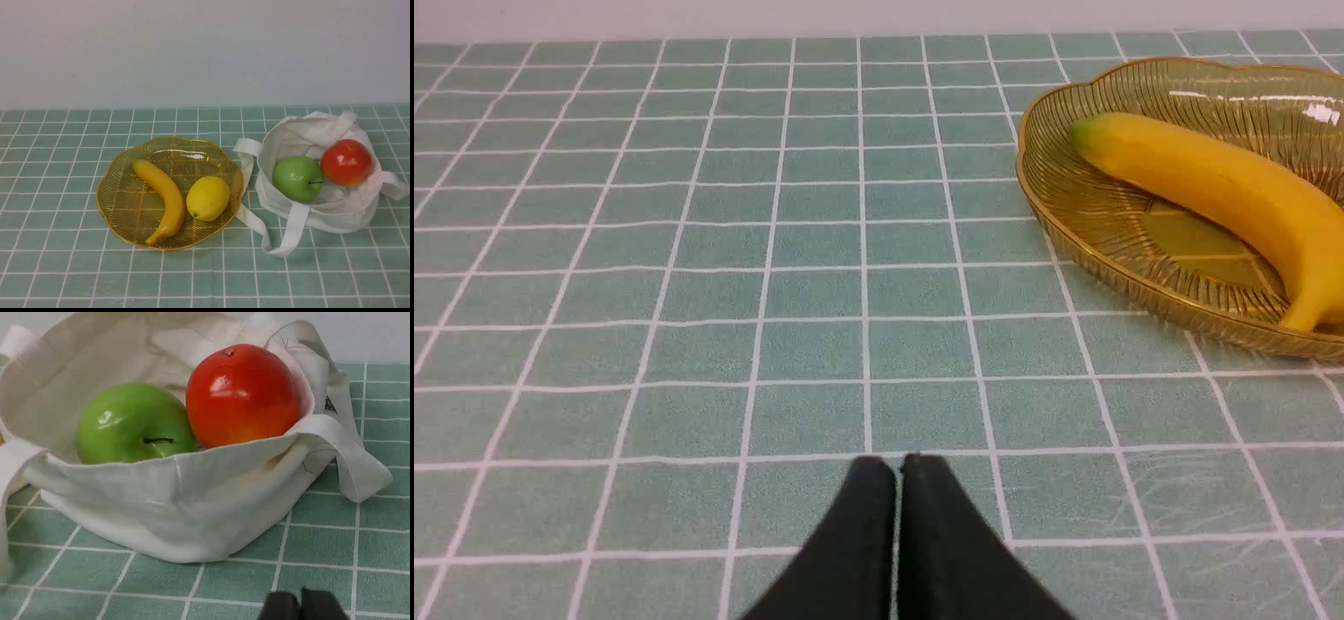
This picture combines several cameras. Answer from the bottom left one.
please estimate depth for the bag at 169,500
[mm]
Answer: 305 mm
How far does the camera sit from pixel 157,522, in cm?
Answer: 33.0 cm
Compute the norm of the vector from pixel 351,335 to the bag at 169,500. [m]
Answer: 0.382 m
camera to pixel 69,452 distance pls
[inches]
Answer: 16.6 in
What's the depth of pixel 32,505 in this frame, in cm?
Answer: 45.0 cm
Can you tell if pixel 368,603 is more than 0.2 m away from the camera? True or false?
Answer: true
